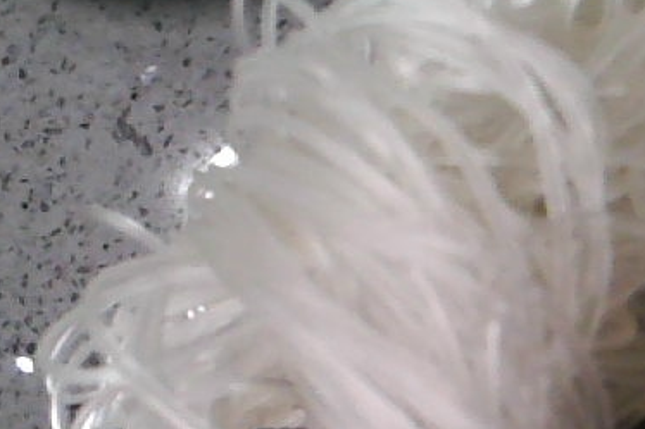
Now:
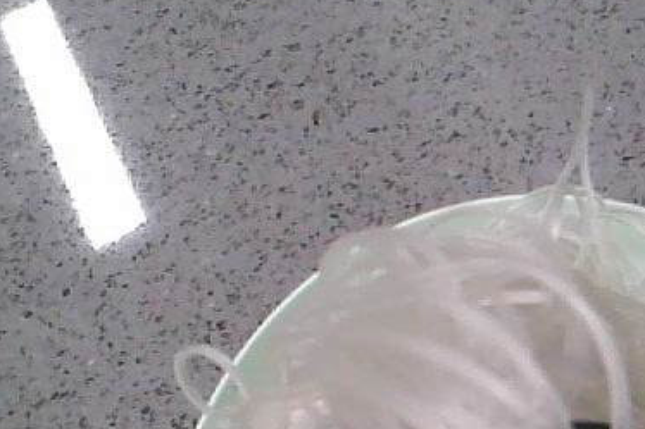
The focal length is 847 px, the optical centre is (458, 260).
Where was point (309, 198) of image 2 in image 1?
out of view
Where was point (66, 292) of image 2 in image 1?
out of view
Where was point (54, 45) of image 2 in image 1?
out of view
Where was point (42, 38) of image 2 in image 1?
out of view
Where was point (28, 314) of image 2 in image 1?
out of view
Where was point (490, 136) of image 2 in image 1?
out of view
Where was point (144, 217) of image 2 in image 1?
out of view
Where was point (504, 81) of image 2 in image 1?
out of view
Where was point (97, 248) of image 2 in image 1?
out of view
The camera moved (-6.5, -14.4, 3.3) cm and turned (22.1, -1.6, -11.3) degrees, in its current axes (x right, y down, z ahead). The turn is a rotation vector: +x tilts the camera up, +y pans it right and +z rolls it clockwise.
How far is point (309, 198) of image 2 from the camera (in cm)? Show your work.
Same point in image 1: out of view, so can't triangulate
Depth by eye ≈ 28.2 cm
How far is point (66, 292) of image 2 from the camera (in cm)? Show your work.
Same point in image 1: out of view, so can't triangulate
Depth by eye ≈ 27.7 cm
